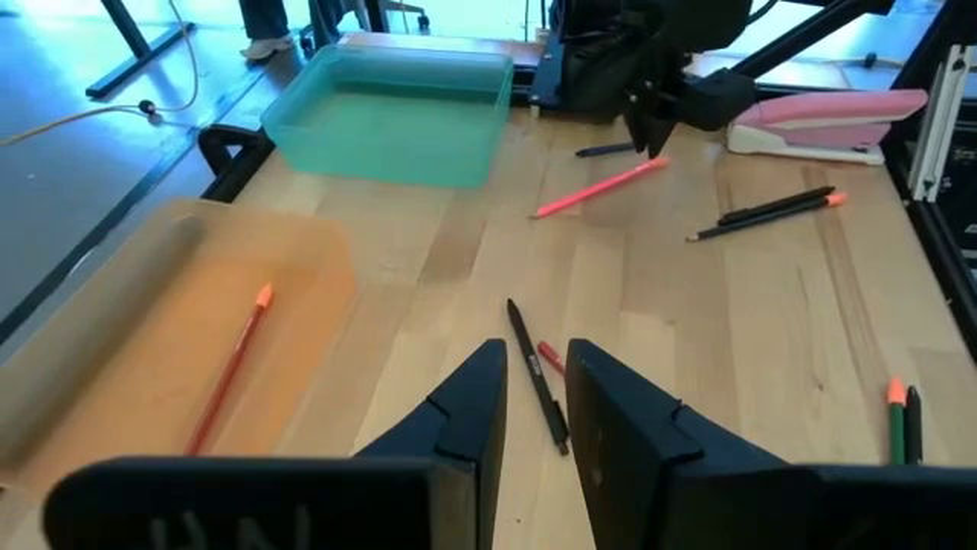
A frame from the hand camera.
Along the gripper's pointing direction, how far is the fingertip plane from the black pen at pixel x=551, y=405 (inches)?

9.0 in

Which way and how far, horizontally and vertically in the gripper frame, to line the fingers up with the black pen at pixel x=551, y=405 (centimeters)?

right 3.4 cm, down 16.5 cm

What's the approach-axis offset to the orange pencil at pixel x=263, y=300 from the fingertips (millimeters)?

321 mm

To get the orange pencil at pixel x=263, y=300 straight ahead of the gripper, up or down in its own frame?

down

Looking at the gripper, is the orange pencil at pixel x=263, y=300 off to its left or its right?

left

